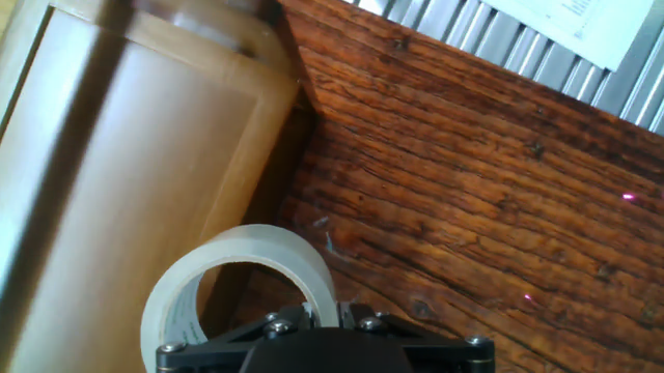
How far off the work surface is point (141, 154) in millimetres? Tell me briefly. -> It's 268 millimetres up.
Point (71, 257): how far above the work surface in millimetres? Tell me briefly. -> It's 266 millimetres up.
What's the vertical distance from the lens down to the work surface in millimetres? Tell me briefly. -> It's 595 millimetres up.
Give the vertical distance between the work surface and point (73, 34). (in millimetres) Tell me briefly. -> Its height is 271 millimetres.
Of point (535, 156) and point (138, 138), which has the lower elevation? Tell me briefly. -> Point (535, 156) is lower.
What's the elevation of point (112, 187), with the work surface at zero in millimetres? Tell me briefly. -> It's 267 millimetres up.
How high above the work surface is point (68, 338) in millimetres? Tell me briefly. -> It's 263 millimetres up.
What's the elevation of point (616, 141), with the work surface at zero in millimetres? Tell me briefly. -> Its height is 0 millimetres.
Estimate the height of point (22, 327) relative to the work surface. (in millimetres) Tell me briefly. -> Its height is 264 millimetres.
